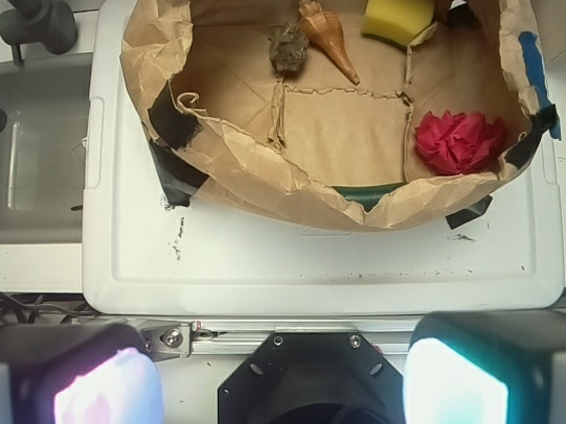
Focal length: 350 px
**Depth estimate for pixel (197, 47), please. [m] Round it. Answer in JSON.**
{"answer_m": 0.30}

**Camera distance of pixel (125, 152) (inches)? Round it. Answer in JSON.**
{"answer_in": 11}

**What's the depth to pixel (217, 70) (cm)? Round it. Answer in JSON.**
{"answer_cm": 30}

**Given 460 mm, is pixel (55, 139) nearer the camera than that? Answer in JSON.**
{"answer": true}

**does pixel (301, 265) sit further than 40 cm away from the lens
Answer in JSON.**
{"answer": false}

